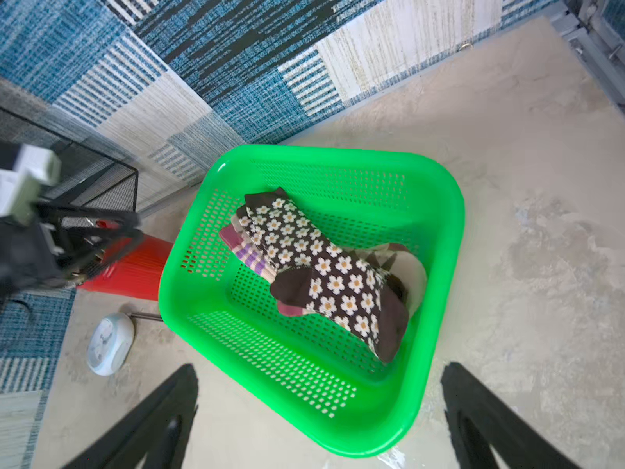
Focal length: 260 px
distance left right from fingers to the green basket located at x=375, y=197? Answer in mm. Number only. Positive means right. +71
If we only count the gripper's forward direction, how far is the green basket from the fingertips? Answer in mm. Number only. 270
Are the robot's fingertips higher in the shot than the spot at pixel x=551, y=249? no
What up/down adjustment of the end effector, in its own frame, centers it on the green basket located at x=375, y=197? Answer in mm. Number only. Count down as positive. +30
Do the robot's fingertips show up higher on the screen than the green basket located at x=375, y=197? no
